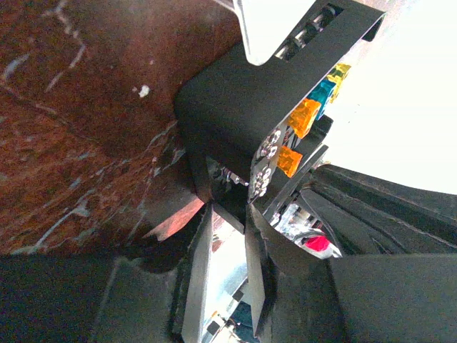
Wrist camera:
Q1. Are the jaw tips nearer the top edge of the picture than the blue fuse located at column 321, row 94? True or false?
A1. False.

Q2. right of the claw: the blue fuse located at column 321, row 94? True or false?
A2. True.

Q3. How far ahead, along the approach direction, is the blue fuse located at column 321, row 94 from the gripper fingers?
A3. 1.2 cm.

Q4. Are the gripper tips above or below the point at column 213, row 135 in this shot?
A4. Below.

